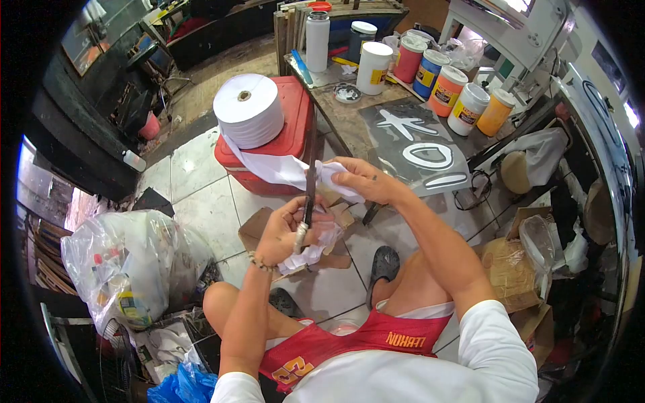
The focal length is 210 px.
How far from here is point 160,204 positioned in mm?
871

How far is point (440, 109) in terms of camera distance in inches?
23.39

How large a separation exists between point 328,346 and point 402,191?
0.414 metres

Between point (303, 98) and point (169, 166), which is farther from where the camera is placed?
point (169, 166)

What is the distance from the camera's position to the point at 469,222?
0.840 m

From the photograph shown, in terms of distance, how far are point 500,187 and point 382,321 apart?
103.0 centimetres

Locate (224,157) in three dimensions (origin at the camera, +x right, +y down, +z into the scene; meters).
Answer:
(-0.374, -0.151, 0.624)

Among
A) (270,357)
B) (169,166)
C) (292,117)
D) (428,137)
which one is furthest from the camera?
(169,166)

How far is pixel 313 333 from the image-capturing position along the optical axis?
0.461 m

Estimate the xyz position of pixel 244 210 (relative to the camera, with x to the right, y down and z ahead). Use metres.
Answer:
(-0.403, 0.036, 0.874)

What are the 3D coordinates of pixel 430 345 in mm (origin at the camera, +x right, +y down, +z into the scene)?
(234, 348, 375)

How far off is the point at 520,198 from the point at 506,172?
0.581ft

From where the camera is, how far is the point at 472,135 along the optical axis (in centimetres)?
55.4

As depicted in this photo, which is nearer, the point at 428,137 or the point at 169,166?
the point at 428,137

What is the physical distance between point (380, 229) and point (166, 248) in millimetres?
832

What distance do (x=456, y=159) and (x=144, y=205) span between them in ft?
5.149

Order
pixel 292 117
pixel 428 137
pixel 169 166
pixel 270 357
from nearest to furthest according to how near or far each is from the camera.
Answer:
pixel 270 357 < pixel 428 137 < pixel 292 117 < pixel 169 166

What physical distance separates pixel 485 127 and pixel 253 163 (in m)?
0.772

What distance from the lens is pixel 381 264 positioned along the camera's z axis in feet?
2.478

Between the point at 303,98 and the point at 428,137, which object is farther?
the point at 303,98

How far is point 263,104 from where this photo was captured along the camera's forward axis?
1.688ft

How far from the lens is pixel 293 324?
459mm

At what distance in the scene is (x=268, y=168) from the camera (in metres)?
0.549
